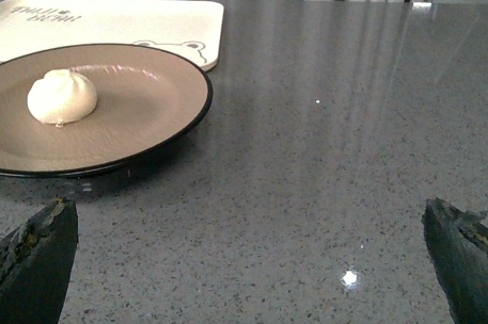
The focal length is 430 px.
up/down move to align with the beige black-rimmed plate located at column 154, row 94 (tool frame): down: 12 cm
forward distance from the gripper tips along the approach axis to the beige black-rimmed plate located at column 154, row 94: 29 cm
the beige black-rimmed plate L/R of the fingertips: left
